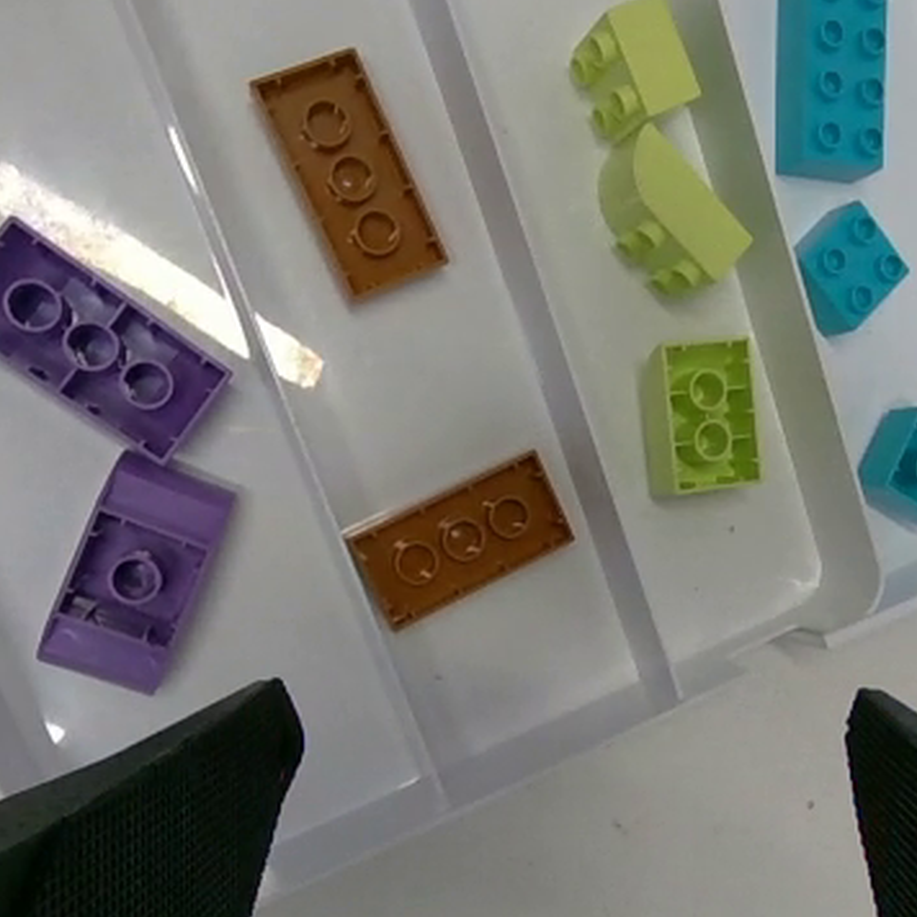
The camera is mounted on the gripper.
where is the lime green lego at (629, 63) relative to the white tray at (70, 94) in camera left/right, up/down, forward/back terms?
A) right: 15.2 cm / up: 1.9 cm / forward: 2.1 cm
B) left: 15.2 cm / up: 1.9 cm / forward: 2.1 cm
A
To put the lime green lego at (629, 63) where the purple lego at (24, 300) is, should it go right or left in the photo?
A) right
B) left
B
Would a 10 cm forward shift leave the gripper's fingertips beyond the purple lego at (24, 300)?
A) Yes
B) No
B
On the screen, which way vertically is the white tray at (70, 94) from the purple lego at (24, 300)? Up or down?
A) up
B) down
A
